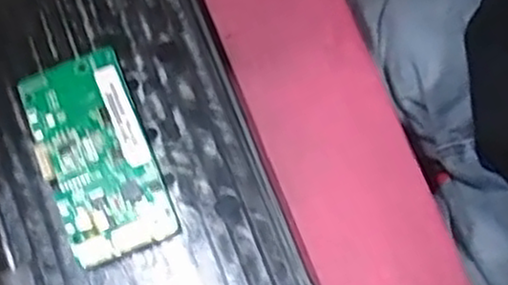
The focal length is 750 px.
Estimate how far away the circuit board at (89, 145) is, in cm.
33.7
